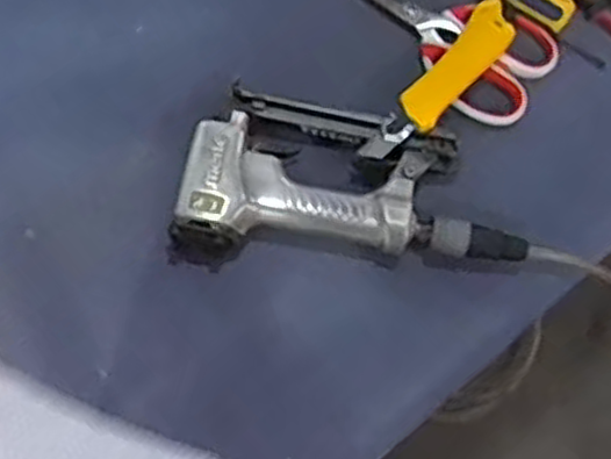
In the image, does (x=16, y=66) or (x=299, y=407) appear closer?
(x=299, y=407)

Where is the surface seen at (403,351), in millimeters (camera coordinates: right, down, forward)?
(72, 91, 653)

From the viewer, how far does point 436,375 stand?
65.2 cm

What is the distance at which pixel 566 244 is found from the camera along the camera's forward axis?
2.335 ft

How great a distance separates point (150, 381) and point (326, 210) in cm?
17.6

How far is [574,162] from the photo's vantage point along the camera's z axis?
0.712 m

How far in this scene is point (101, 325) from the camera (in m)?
0.624

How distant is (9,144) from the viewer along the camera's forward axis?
678 mm

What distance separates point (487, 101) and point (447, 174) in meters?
0.072

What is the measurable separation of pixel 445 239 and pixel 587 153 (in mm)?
158

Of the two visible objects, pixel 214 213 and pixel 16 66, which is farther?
pixel 16 66

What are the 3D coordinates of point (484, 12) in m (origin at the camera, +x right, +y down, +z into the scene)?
(0.141, -0.171, 0.696)

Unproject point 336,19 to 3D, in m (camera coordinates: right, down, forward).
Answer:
(0.024, -0.169, 0.703)

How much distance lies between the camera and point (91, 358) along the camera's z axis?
2.028 feet

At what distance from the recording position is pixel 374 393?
64.3cm

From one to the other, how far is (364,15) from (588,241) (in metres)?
0.253

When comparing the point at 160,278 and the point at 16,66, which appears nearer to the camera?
the point at 160,278

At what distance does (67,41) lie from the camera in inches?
28.11

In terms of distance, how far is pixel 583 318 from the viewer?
1.381 meters

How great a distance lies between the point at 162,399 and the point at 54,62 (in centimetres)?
29.5

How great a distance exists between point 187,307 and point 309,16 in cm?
25.4
